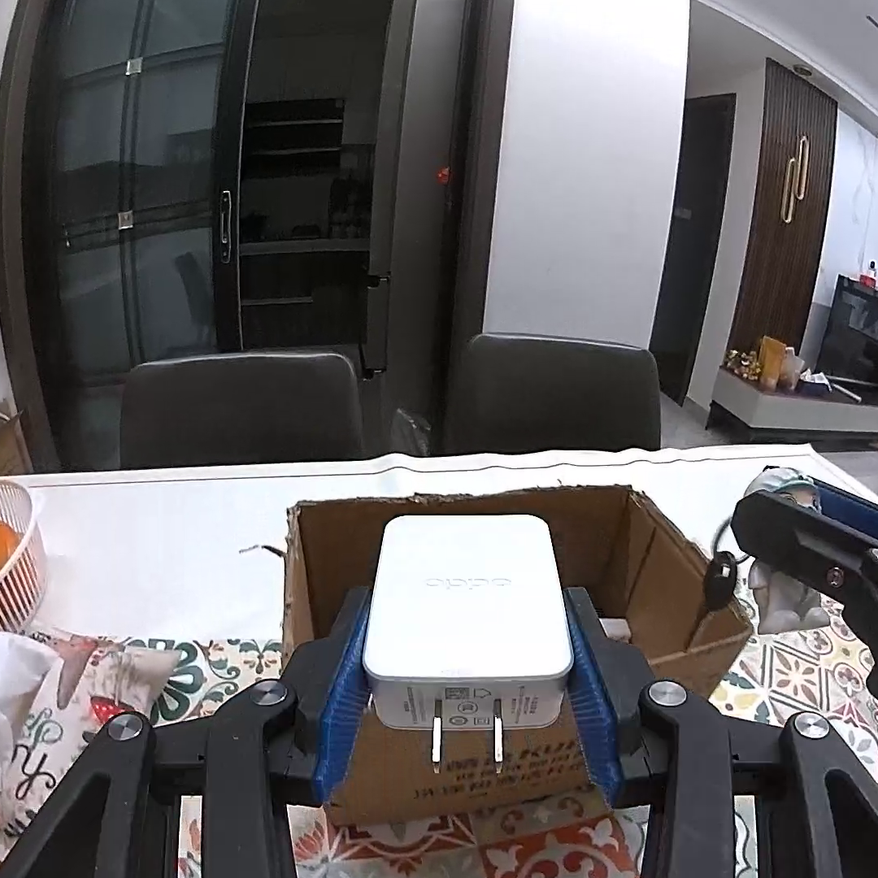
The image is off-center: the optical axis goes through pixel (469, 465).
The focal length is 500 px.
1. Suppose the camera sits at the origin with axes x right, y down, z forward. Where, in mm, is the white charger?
(0, 34, 97)
